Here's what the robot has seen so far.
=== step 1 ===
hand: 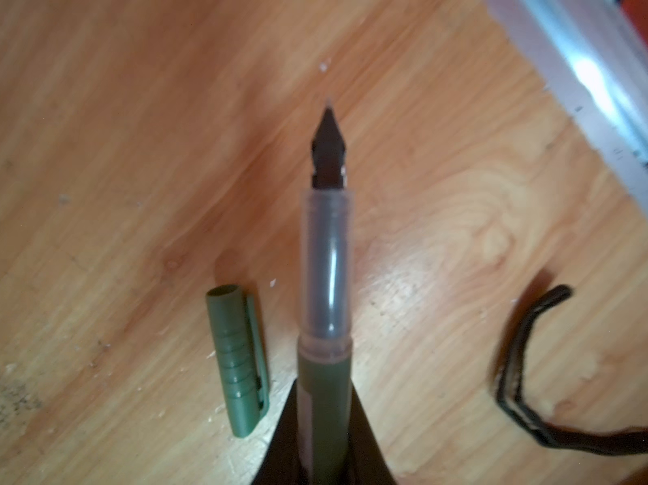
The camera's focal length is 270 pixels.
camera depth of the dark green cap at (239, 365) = 10.6 cm
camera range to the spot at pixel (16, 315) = 10.8 cm
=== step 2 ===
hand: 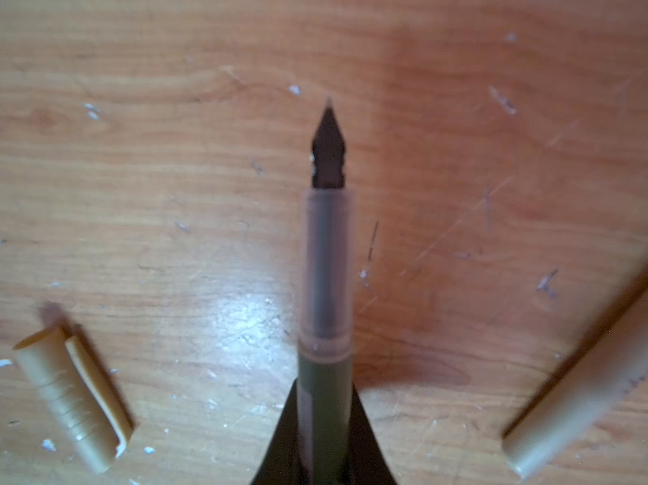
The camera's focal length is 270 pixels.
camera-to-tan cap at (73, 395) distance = 10.3 cm
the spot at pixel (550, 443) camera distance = 8.6 cm
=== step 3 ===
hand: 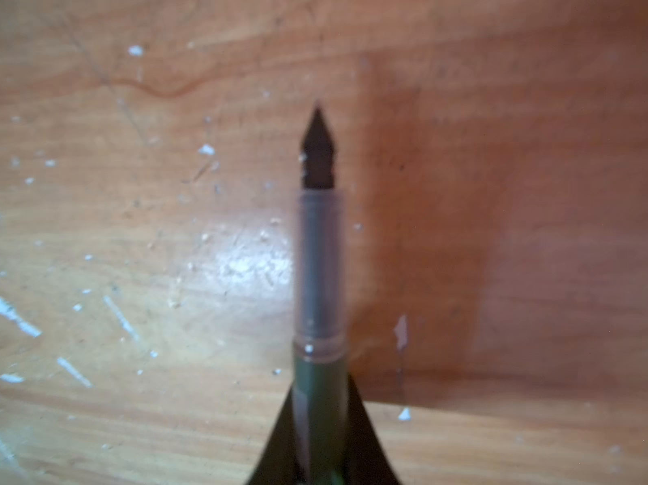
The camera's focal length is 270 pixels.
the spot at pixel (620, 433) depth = 8.4 cm
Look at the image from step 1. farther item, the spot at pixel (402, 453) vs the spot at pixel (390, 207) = the spot at pixel (402, 453)
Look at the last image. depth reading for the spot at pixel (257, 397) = 11.0 cm
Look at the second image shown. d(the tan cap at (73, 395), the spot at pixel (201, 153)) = 10.2 cm
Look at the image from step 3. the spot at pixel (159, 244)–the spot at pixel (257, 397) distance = 6.7 cm
